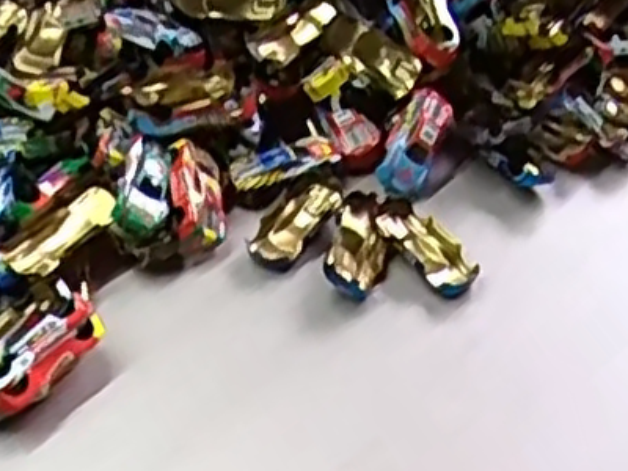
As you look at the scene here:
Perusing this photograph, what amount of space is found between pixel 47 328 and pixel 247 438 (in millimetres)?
100

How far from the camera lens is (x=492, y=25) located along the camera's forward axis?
588 mm

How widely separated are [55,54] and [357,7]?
0.187 metres

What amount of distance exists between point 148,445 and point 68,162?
171 mm

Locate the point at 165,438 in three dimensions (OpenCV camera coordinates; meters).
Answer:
(-0.065, 0.089, 0.435)

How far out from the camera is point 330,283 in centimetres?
49.2

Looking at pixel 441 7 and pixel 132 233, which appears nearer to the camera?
pixel 132 233

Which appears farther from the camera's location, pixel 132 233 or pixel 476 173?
pixel 476 173

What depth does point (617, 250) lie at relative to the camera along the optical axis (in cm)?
52.2

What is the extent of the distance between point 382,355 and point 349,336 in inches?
0.74

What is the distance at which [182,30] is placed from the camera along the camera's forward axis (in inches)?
23.12

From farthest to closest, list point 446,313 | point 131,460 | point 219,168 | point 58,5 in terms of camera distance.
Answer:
point 58,5 → point 219,168 → point 446,313 → point 131,460

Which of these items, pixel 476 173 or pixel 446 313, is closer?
pixel 446 313

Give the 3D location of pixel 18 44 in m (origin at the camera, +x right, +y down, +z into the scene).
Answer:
(-0.182, -0.117, 0.622)

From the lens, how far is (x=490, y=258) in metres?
0.509

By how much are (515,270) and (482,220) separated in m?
0.041

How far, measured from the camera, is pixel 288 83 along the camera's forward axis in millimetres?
578

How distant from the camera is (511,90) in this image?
0.594m

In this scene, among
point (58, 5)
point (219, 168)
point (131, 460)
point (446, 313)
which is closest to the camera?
point (131, 460)

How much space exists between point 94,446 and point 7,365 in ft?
0.169

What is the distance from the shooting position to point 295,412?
1.475 feet

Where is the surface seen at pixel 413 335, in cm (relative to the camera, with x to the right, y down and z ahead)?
(4.9, 4.9, 48.3)

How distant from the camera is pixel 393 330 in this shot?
0.483 meters
